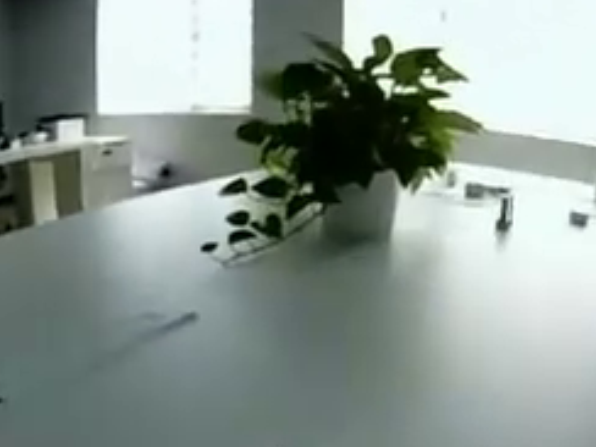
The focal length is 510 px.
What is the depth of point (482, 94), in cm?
219.9
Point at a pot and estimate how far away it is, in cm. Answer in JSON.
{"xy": [362, 216], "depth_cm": 87.4}
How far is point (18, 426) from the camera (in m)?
0.391
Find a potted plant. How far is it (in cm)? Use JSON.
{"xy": [367, 130], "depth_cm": 81.2}
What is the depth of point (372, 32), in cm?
245.1
